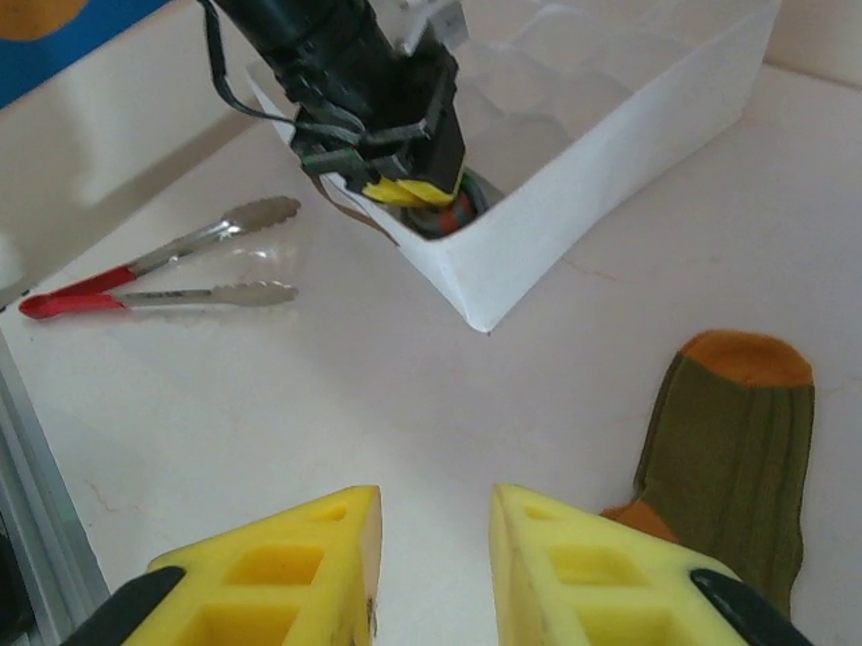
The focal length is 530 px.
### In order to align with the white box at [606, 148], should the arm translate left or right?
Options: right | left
right

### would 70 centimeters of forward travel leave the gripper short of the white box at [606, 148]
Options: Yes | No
No

